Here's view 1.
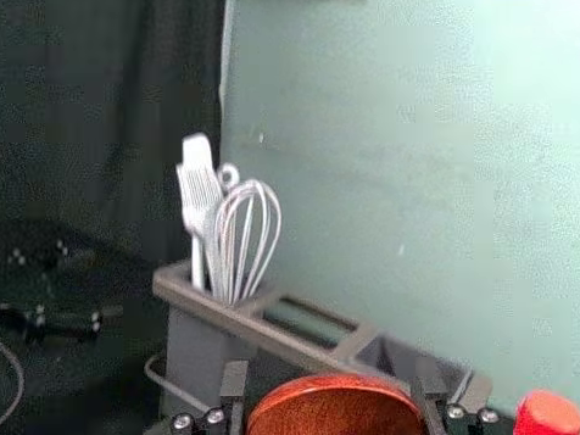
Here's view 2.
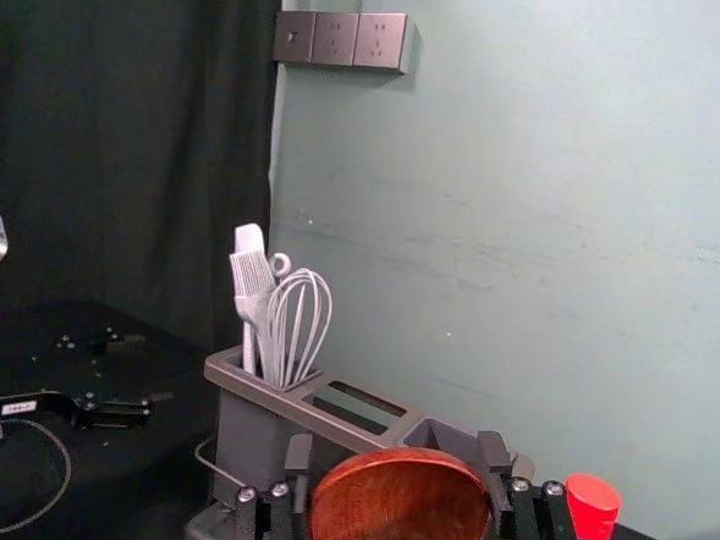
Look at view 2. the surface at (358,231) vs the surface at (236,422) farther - the surface at (358,231)
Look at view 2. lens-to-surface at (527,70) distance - 74.2 cm
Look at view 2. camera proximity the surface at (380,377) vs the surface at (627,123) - the surface at (627,123)
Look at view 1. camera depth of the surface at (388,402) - 14.8 cm
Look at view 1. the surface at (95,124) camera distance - 85.2 cm
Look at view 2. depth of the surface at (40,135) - 71.5 cm
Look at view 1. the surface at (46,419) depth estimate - 42.1 cm
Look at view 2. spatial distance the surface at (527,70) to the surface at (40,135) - 74.3 cm
